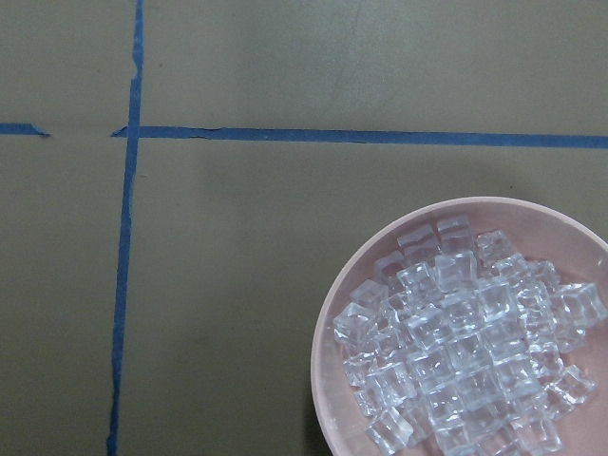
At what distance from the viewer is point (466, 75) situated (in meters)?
0.36

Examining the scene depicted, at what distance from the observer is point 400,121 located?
36.2 centimetres

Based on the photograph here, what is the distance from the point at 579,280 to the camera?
0.951ft

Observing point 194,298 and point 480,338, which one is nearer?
point 480,338

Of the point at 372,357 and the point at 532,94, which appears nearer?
the point at 372,357

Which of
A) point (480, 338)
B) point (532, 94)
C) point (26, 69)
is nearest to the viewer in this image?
point (480, 338)

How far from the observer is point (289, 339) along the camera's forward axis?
1.176 feet

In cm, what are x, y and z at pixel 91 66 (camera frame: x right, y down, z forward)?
(-18.5, -13.9, 38.0)

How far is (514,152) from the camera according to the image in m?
0.35

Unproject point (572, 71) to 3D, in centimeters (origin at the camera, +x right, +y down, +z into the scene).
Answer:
(21.7, -12.6, 35.5)

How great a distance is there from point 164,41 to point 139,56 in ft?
0.08

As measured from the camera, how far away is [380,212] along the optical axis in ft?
1.18

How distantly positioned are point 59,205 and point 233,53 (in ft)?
0.65

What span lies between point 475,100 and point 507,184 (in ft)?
0.24

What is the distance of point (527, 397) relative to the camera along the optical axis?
0.29 m

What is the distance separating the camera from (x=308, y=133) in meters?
0.37

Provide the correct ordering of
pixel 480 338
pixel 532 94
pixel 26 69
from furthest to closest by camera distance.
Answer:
1. pixel 26 69
2. pixel 532 94
3. pixel 480 338

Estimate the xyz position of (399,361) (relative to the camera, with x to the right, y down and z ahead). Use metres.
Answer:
(0.065, 0.093, 0.304)

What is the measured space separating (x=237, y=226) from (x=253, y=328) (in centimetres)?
8.5

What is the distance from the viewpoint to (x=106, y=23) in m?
0.38

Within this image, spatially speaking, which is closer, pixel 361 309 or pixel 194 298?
pixel 361 309

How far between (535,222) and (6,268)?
0.42 meters

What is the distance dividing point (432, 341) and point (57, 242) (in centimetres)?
31.5
